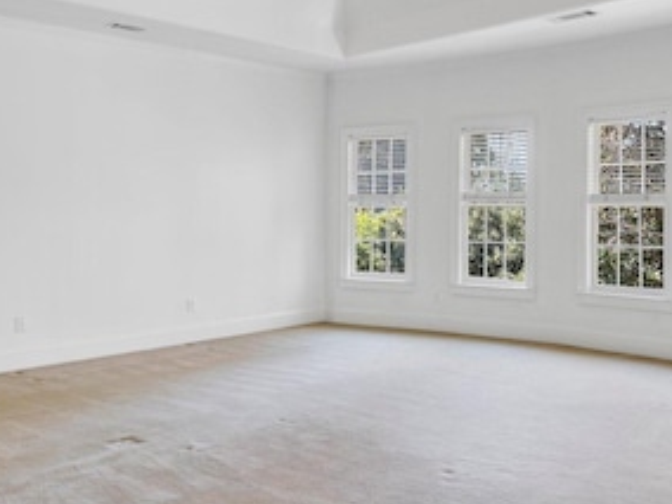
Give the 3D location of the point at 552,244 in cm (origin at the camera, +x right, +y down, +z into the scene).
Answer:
(197, -7, 682)

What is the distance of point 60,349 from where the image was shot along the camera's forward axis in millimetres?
6366

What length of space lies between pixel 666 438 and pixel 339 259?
15.0 ft

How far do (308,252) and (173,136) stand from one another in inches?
78.2

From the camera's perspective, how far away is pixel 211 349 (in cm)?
685

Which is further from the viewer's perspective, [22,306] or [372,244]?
[372,244]

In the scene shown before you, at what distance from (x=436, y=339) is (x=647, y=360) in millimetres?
1906

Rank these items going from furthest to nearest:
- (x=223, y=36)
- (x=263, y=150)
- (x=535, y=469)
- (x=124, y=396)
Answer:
1. (x=263, y=150)
2. (x=223, y=36)
3. (x=124, y=396)
4. (x=535, y=469)

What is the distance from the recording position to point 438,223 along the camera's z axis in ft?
24.8

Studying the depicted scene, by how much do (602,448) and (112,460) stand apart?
8.22ft

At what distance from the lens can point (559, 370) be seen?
580 cm

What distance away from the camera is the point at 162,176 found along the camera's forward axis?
6936mm

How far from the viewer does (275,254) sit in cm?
787

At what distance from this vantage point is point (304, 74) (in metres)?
7.98

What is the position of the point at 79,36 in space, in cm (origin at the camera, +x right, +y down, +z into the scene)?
(-209, -178, 631)

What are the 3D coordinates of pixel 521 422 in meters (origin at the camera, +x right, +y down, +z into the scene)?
(1.10, 0.99, 4.49)

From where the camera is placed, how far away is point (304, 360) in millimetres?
6281

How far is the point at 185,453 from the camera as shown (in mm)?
4050

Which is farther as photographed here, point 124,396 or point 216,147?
point 216,147

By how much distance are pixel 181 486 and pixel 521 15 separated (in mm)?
4148

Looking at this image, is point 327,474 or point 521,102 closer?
point 327,474

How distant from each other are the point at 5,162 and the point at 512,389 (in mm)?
4163

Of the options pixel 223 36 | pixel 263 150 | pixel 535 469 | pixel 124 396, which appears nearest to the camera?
pixel 535 469
